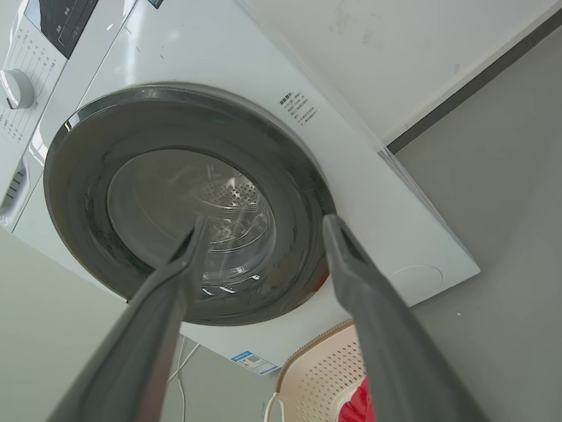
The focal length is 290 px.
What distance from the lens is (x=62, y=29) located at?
0.345 metres

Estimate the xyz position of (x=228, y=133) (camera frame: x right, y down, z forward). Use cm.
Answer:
(-6.8, -9.9, 36.6)

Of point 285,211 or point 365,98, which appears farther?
point 365,98

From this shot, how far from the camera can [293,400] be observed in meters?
0.581

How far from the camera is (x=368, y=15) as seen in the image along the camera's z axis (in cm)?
82.5

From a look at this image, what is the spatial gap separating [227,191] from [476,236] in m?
0.544

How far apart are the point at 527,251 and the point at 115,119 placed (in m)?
0.728

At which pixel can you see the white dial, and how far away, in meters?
(16, 88), 0.371 meters

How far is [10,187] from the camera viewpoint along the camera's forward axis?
0.478 metres

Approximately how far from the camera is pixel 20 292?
3.444 ft

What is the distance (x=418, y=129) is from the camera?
998 mm

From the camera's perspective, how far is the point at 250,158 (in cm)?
39.3

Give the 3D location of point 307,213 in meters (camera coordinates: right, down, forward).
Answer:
(0.037, 0.002, 0.432)

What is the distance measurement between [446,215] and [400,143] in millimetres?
384

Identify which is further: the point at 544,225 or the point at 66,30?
the point at 544,225

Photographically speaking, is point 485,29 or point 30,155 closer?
point 30,155

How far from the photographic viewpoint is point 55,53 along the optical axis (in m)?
0.360

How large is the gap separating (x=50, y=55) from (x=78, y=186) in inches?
7.38
